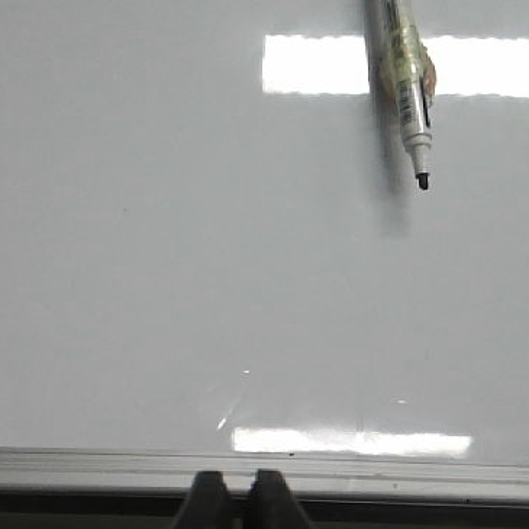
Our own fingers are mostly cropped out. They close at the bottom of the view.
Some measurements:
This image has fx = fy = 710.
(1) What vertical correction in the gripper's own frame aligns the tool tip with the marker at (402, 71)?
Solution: 62 millimeters up
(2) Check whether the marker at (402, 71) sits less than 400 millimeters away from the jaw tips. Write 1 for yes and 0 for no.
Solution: 1
